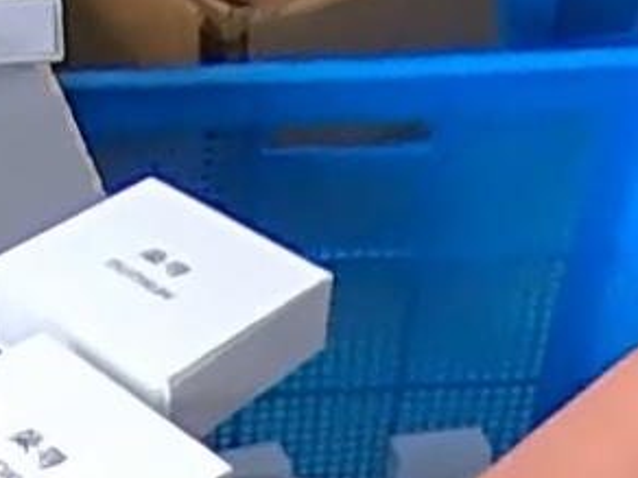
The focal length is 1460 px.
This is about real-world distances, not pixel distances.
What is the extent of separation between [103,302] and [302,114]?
29.50 inches

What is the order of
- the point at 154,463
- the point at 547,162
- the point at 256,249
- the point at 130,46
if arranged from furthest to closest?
1. the point at 130,46
2. the point at 547,162
3. the point at 256,249
4. the point at 154,463

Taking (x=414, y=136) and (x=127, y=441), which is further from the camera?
(x=414, y=136)

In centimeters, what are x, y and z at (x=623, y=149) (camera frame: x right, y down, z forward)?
(26.8, -8.0, 136.1)

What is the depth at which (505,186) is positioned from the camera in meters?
1.341

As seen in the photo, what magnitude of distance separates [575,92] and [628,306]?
0.250 metres

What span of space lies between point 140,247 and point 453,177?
0.799 m

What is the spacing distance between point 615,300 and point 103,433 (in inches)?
40.82

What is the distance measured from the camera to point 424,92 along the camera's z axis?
1.263 m

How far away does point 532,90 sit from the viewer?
50.78 inches

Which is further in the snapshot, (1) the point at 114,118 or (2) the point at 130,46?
(2) the point at 130,46

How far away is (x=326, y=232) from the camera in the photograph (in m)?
1.306

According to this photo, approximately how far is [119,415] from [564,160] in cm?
92.1

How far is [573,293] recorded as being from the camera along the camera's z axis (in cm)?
142.7

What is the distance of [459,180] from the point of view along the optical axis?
132.4cm

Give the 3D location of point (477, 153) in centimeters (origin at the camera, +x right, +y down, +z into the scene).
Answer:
(13.6, -7.4, 131.2)

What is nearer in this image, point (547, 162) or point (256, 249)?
point (256, 249)

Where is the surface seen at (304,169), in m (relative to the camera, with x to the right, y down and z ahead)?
(-0.013, -0.060, 1.269)

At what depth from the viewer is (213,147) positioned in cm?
123.9

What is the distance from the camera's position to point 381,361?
140.8cm

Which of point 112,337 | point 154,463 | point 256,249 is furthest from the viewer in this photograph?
point 256,249

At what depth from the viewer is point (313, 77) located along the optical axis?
1.239 m
